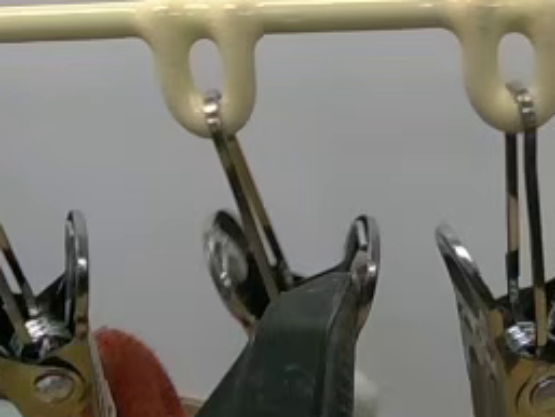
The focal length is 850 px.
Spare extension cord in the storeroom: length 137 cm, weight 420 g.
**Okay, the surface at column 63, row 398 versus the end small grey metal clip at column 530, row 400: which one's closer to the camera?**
the end small grey metal clip at column 530, row 400

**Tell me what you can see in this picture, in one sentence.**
Shiny metal clips hang from loops on a pale cream rail, with a dark object in front of the middle clip and something reddish and fuzzy at the lower left.

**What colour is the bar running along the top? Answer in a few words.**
Cream or pale yellow

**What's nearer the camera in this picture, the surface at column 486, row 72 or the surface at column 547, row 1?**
the surface at column 547, row 1

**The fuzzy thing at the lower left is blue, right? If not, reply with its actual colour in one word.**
Red

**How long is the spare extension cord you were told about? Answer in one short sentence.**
The spare extension cord is 137 cm long.

